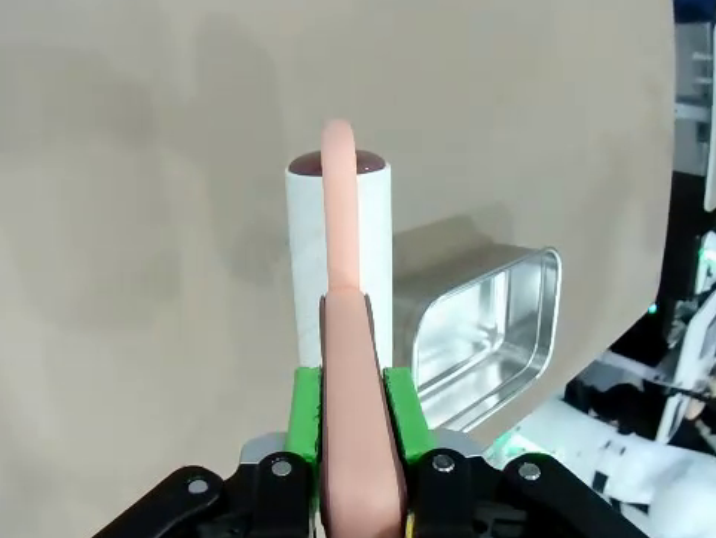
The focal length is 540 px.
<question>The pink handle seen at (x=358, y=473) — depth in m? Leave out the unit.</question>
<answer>0.110</answer>
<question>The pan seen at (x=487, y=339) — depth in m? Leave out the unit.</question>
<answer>0.492</answer>
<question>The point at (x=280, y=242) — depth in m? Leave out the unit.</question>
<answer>0.318</answer>
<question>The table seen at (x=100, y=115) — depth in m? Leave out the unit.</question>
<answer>0.231</answer>
